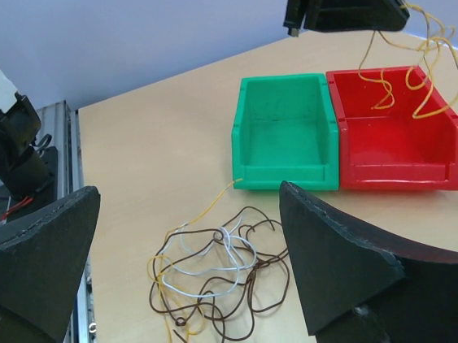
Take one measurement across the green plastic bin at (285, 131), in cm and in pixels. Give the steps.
Actual size ≈ 11.9 cm
Edge pixels: (232, 132), (338, 132)
Size in the image = 338 - 232 = 106 px
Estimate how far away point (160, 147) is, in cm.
52.9
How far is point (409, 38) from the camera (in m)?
0.649
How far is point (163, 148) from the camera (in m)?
0.527
